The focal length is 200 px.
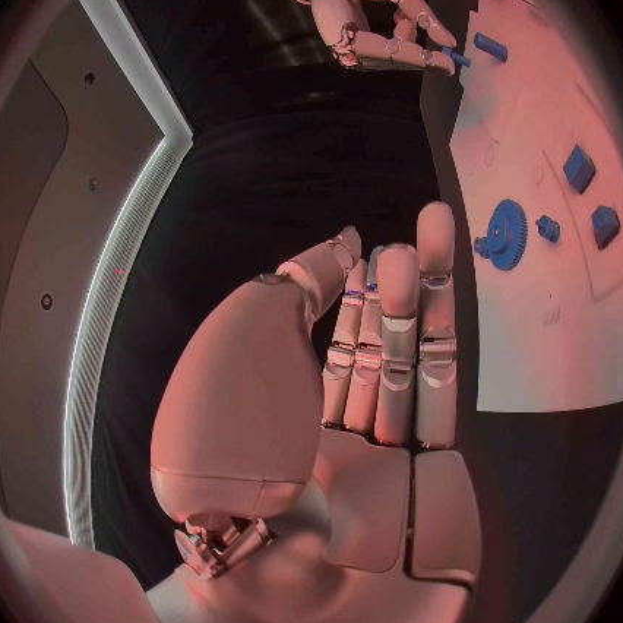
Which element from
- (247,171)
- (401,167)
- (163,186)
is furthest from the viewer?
(163,186)

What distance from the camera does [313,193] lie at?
0.77 metres

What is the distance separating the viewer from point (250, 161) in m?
0.95

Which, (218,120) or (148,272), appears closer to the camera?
(148,272)

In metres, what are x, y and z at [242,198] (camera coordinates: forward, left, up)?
(0.873, 0.337, 0.446)

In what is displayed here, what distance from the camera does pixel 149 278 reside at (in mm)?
926

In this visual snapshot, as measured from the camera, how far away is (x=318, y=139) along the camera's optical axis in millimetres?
865

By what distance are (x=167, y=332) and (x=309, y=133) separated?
108.3cm

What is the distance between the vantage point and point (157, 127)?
1089 mm

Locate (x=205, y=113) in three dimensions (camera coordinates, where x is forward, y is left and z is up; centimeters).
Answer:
(116.2, 85.1, 130.3)

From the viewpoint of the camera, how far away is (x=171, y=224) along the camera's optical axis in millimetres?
1004

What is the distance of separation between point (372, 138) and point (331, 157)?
0.22 meters

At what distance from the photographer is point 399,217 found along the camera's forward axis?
0.66m

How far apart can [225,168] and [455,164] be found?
3.782 ft

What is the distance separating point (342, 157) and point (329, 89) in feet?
1.61

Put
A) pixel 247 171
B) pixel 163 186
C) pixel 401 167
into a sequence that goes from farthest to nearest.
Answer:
1. pixel 163 186
2. pixel 247 171
3. pixel 401 167

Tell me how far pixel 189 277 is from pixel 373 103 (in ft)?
4.13

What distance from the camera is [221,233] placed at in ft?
2.77

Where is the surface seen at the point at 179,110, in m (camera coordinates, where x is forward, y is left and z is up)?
(1.131, 1.127, 1.402)

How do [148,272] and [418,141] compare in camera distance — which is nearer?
[418,141]

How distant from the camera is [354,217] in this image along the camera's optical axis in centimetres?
69.5

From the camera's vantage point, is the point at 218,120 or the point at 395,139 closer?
the point at 395,139

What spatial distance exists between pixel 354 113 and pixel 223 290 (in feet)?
3.34
